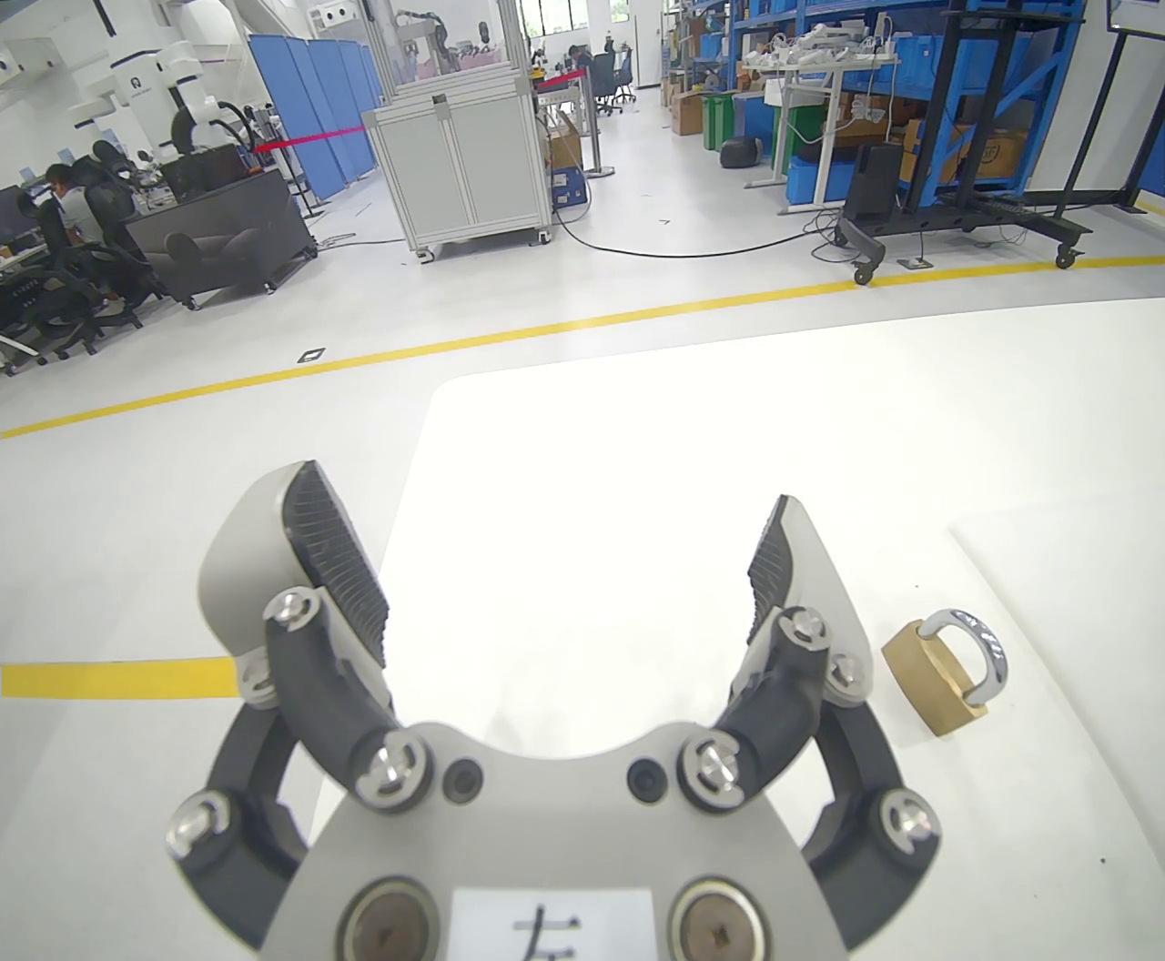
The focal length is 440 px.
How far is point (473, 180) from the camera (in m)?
2.61
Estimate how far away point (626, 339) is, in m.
1.86
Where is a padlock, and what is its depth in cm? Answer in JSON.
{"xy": [936, 680], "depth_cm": 18.7}
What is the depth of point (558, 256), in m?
2.65
